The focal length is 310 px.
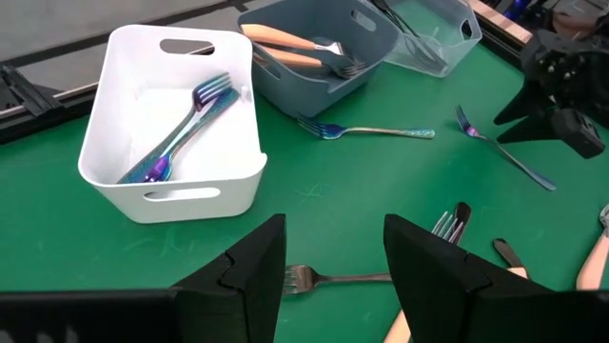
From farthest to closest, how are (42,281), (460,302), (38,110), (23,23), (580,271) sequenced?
(23,23)
(580,271)
(38,110)
(42,281)
(460,302)

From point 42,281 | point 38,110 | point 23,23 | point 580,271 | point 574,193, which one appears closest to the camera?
point 42,281

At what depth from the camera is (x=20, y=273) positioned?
0.248 meters

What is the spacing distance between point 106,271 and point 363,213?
0.828 ft

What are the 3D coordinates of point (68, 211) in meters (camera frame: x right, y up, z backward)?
(-0.221, -0.035, -0.282)

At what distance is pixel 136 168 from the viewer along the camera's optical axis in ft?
0.861

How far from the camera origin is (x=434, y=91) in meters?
0.500

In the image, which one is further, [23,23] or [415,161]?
[23,23]

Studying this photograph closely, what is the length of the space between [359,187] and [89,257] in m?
0.275

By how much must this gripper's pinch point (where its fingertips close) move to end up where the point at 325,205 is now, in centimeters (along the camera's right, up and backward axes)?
(1.0, -1.5, -23.3)

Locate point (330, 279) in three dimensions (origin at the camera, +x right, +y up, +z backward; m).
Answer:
(0.022, -0.100, -0.292)

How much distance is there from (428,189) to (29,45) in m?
1.945

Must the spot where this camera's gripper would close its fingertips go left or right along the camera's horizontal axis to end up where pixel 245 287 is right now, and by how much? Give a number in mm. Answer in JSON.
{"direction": "left", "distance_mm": 22}

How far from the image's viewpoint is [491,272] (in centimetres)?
6.5

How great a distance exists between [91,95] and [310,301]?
1.059ft

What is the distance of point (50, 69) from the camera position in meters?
1.414

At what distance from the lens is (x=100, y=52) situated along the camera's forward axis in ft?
5.019

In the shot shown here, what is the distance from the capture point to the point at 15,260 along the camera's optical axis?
253 millimetres

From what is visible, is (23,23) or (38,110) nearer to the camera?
(38,110)

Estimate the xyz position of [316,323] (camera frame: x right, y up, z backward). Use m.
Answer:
(0.008, -0.132, -0.273)

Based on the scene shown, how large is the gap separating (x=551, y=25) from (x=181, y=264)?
2970mm

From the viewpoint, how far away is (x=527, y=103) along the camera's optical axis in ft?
1.373

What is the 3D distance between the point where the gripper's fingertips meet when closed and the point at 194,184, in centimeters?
16.1

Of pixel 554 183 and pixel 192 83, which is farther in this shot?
pixel 554 183

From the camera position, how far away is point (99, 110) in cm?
25.7

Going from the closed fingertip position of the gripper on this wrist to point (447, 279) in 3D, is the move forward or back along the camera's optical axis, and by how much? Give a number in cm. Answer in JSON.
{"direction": "back", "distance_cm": 4.3}

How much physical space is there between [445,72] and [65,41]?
183.0 cm
